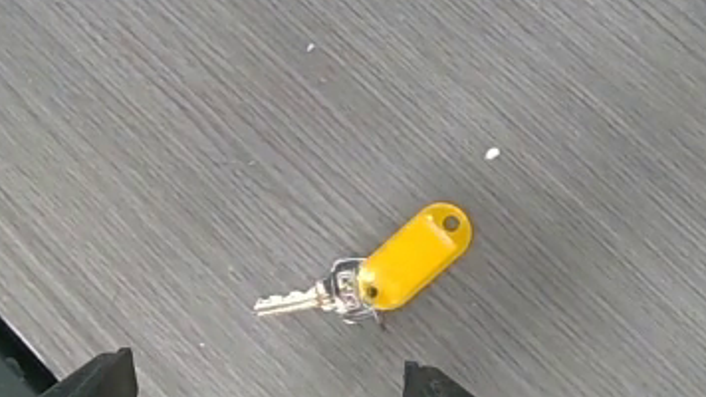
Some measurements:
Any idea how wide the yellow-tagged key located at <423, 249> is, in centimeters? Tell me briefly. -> The breadth of the yellow-tagged key located at <423, 249> is about 2.1 cm.
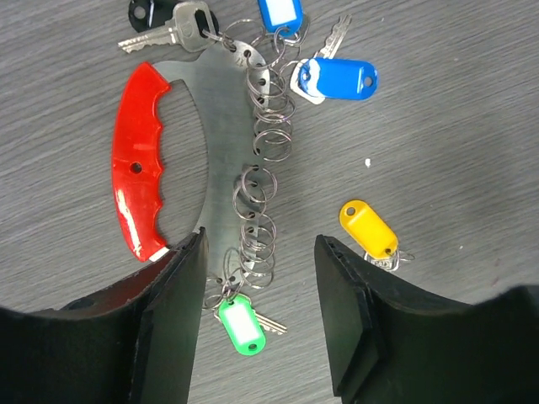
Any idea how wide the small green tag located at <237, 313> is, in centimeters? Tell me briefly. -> The breadth of the small green tag located at <237, 313> is about 2.2 cm.
